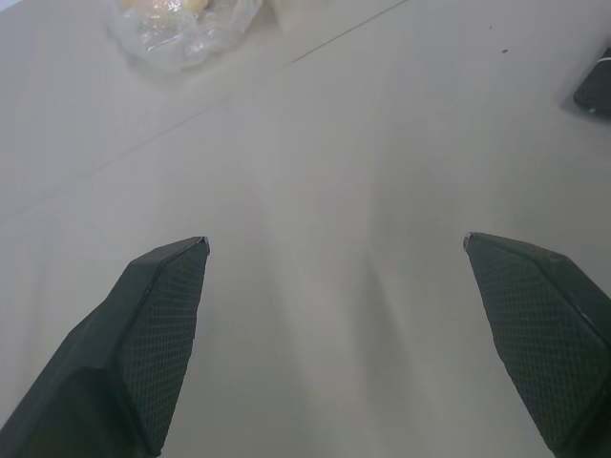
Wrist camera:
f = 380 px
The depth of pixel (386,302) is 15 centimeters.
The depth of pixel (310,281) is 17 centimeters.
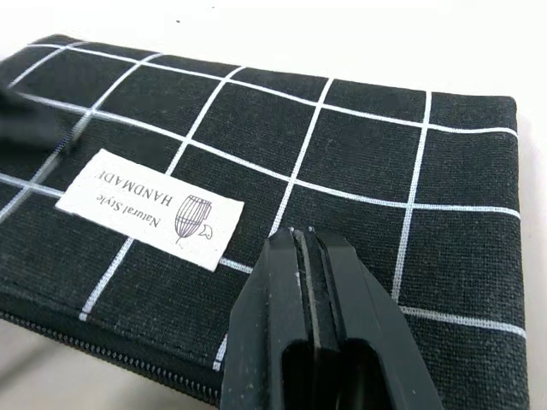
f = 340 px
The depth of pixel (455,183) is 11 centimeters.
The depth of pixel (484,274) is 9 centimeters.
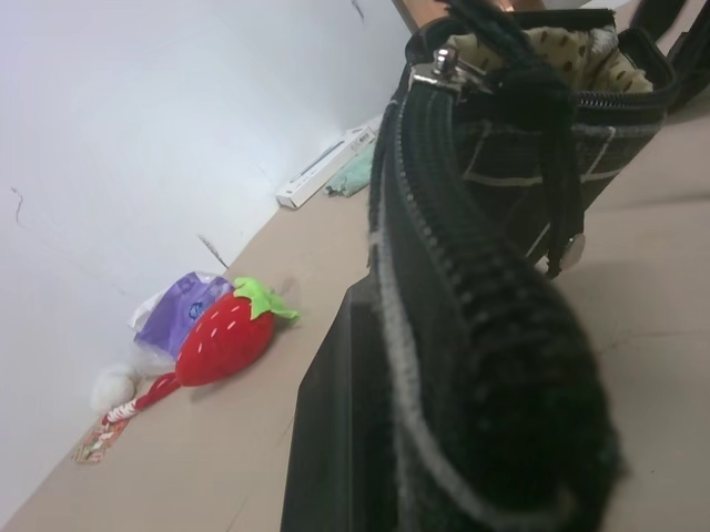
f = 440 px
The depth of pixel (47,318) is 51 centimeters.
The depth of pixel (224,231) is 69 centimeters.
